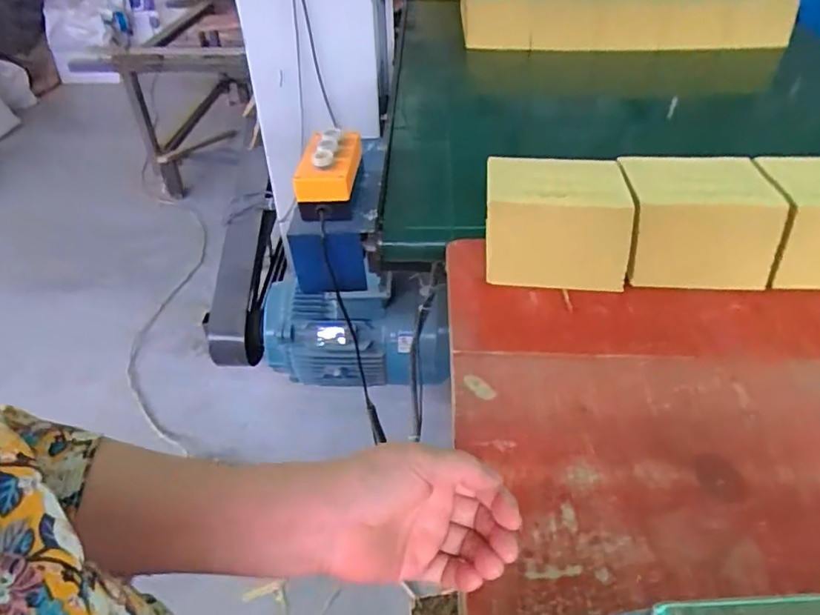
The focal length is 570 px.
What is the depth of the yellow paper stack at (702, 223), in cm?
71.0
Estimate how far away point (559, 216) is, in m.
0.657
